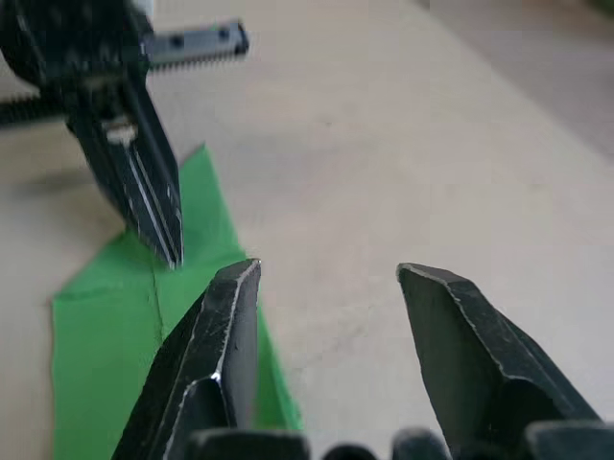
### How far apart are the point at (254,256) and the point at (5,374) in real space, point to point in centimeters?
approx. 8.6 cm

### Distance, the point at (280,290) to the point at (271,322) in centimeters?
approx. 1.3 cm

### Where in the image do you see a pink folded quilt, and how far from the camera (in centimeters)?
not visible

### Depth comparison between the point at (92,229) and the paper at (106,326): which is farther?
the point at (92,229)

